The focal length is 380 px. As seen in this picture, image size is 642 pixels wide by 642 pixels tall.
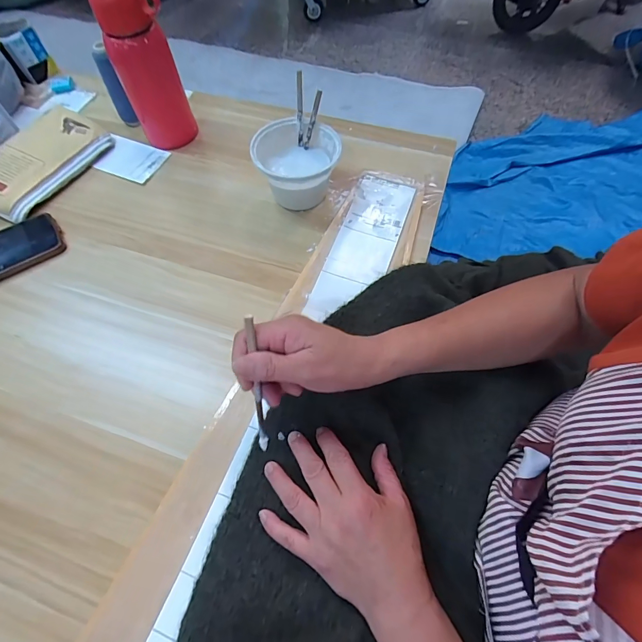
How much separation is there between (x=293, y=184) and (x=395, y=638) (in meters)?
0.450

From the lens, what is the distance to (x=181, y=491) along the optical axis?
359mm

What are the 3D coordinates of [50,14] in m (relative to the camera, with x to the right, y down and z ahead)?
(-1.438, -1.632, 2.033)

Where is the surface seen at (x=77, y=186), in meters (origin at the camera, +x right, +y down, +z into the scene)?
(-0.358, -0.198, 0.562)

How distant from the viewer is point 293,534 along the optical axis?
0.319 metres

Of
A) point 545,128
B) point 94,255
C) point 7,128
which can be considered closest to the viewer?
point 94,255

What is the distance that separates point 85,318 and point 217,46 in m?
2.013

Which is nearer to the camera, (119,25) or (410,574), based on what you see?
(410,574)

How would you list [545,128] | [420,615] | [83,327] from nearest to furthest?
[420,615] < [83,327] < [545,128]

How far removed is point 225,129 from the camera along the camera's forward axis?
61.3 centimetres

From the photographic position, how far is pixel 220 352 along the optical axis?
1.397 feet

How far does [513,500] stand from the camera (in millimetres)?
304

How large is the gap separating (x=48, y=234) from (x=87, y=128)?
7.99 inches

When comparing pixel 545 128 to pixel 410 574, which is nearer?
pixel 410 574

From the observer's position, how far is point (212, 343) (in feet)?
1.421

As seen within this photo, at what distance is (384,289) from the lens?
0.444 m

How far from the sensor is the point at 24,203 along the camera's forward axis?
529mm

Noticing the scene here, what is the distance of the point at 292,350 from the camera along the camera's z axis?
11.96 inches

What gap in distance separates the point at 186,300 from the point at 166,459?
18.4 centimetres

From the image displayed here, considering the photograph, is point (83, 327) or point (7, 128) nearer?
point (83, 327)

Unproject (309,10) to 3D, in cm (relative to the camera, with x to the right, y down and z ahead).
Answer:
(-5.7, -159.1, 195.9)

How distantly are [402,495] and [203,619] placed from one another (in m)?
0.184

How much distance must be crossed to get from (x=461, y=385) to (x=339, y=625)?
226mm
